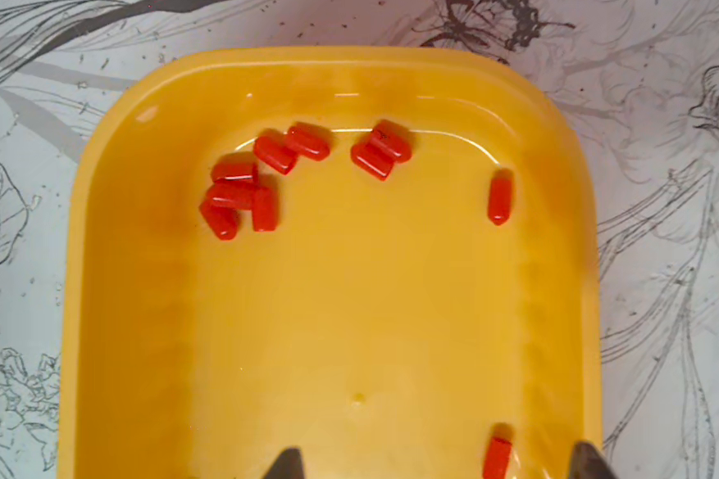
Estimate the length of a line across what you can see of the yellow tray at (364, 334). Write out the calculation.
Actual size: about 16.4 cm
Opposite edges: (63, 357), (598, 357)
Size in pixels = 598 - 63 = 535 px
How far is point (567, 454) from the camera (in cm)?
18.8
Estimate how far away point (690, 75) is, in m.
0.242
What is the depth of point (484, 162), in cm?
23.6
